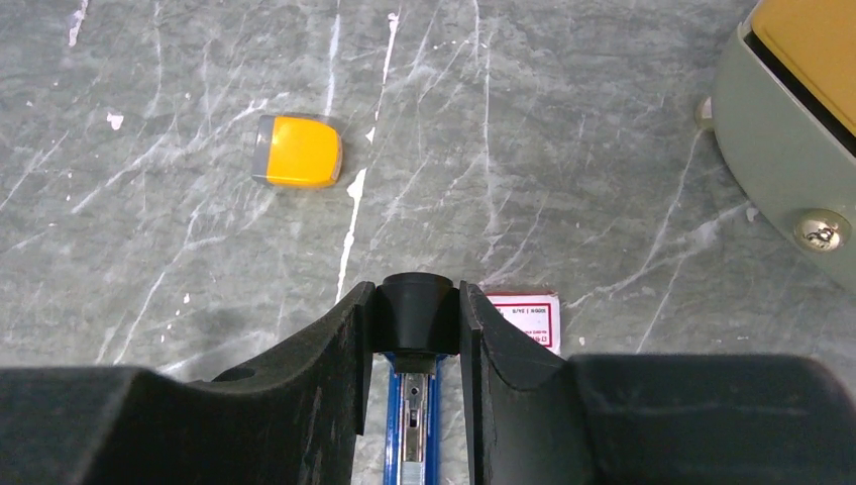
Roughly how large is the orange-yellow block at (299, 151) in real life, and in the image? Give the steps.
True size ≈ 5.4 cm
Opposite edges: (255, 149), (341, 154)
Size in pixels = √((341 - 255)² + (154 - 149)²) = 86 px
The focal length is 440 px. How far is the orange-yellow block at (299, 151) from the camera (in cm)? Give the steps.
Depth = focal length · true size / size in pixels = 440 · 5.4 / 86 = 27.6 cm
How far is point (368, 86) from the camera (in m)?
0.30
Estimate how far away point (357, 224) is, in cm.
29.4
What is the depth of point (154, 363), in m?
0.29
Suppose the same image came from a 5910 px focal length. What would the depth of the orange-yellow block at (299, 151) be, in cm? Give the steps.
Depth = focal length · true size / size in pixels = 5910 · 5.4 / 86 = 371.1 cm
